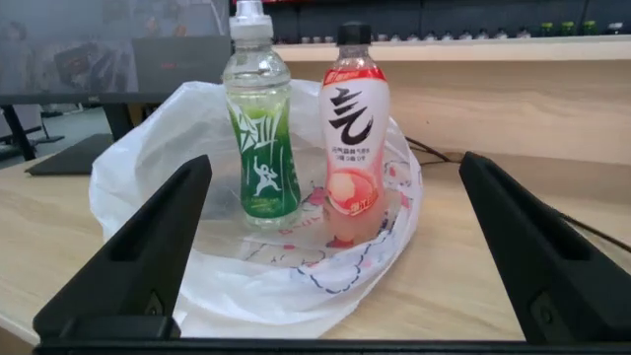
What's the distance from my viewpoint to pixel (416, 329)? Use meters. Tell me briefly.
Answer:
It's about 0.248 metres away.
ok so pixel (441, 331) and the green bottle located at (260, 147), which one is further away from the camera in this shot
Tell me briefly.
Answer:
Probably the green bottle located at (260, 147).
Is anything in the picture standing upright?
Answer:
Yes, two bottles are standing upright.
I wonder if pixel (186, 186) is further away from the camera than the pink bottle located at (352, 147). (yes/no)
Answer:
No
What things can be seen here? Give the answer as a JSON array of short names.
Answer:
["green bottle", "pink bottle", "white plastic bag", "wooden desk", "monitor", "black cable", "gripper fingers"]
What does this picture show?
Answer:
Two drink bottles, one green and one pink, stand in an open white plastic bag on a light wooden desk, with black gripper fingers on either side.
